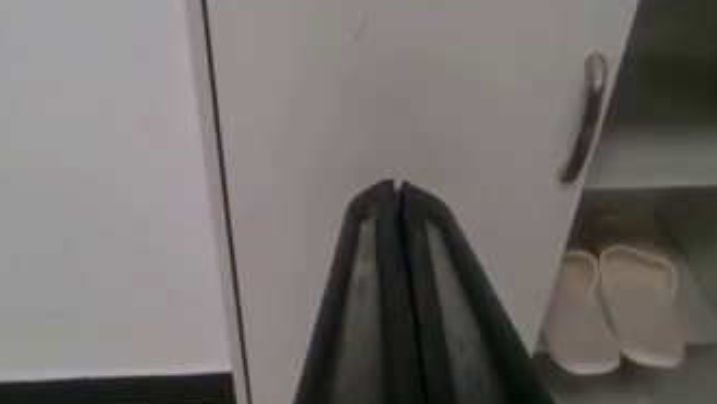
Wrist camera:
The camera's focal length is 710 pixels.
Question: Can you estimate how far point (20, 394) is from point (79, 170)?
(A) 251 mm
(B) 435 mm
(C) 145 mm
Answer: B

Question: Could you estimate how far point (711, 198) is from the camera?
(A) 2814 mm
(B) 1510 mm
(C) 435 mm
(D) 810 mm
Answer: D

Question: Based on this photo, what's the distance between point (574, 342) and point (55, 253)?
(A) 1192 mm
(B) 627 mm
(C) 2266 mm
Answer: B

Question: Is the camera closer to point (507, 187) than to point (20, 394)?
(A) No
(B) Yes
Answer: B

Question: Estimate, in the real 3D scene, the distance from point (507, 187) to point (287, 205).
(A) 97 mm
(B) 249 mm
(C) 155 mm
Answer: C

